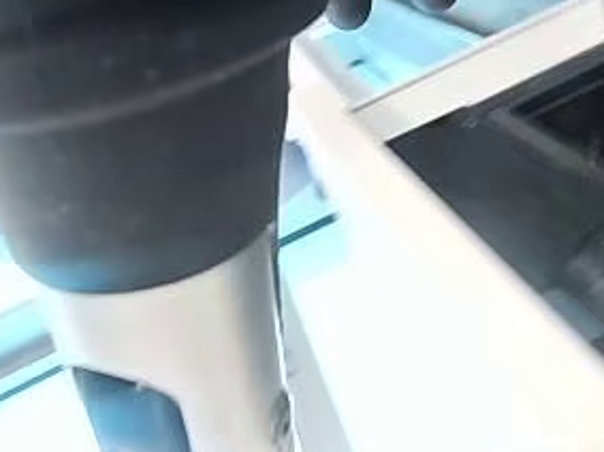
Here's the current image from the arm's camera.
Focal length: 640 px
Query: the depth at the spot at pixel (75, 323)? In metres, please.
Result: 0.074
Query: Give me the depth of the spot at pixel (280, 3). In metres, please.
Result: 0.056
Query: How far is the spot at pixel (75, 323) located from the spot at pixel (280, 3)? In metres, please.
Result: 0.042
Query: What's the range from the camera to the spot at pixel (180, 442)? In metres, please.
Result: 0.083
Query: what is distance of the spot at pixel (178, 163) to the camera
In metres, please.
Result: 0.062
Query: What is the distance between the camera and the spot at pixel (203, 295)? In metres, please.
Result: 0.073
